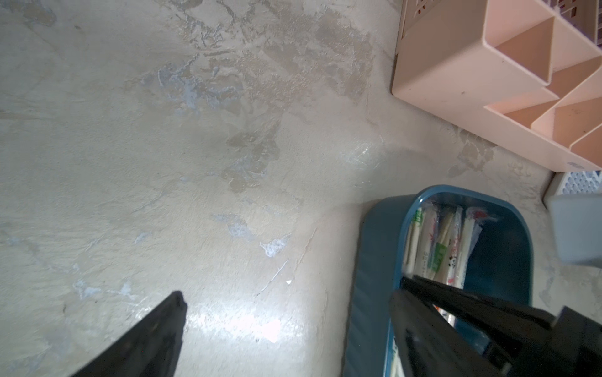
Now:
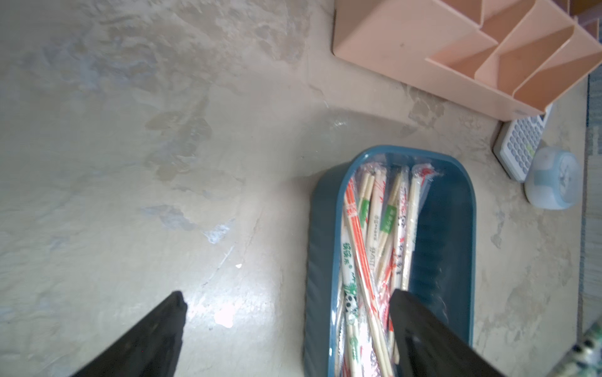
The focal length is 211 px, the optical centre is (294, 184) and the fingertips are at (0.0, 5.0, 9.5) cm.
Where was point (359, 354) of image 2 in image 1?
out of view
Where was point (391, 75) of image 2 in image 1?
[444, 117]
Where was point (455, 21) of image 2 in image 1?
[524, 78]
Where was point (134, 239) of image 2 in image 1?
[204, 242]
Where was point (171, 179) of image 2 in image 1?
[241, 192]
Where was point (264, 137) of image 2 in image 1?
[323, 163]
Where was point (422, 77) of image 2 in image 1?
[476, 122]
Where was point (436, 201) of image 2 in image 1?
[484, 245]
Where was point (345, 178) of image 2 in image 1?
[409, 212]
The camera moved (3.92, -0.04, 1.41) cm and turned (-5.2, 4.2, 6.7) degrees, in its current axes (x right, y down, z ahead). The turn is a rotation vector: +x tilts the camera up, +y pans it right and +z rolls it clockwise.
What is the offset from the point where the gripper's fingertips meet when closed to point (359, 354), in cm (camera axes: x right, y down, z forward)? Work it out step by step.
In image 1: out of view, so can't triangulate
Depth by eye ≈ 20.1 cm
Right of the camera ≈ 6.3 cm
Down from the camera ≈ 15.2 cm
Offset = (right, down, depth) − fingertips = (6.3, 15.2, 20.1) − (0.0, 5.0, 9.5) = (6.3, 10.2, 10.6) cm
Between the fingers? no
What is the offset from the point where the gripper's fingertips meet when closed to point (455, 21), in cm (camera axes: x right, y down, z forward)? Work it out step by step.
In image 1: (524, 78)
Lens distortion: small
With the camera's turn undone = (524, 78) rotated by (5.2, -4.2, -6.7) degrees = (490, 36)
Shift in x = 490 − 455 = 35 px
Pixels from centre = 490 − 294 = 196 px
Depth = (focal length × move right − pixels from centre × move ahead) / shift = (211 × 3.92 − 196 × 1.41) / 35 = (827.12 − 276.36) / 35 = 550.76 / 35 = 15.7 cm
Right of the camera ≈ 12.1 cm
Down from the camera ≈ -11.4 cm
Offset = (right, down, depth) − fingertips = (12.1, -11.4, 15.7) − (0.0, 5.0, 9.5) = (12.1, -16.4, 6.2) cm
Between the fingers? no
